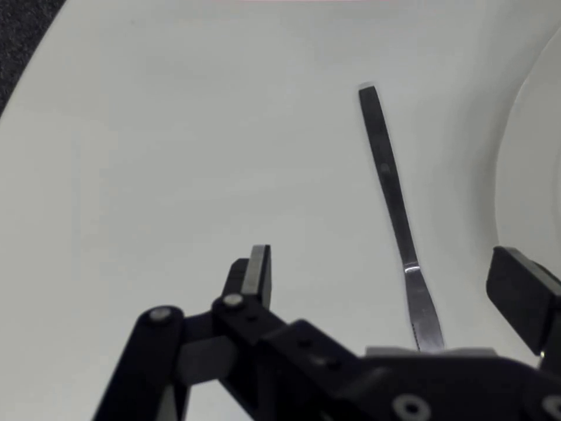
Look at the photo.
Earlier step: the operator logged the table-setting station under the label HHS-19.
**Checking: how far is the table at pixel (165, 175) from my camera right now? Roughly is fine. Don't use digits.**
Two hundred forty-four millimetres

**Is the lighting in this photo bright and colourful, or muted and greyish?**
Muted and greyish

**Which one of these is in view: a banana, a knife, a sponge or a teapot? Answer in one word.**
Knife

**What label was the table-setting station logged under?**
HHS-19

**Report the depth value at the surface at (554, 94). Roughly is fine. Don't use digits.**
Two hundred thirteen millimetres

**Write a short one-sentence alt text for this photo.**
A robot gripper hovers over a white table with a dark metal utensil lying beside a white plate.

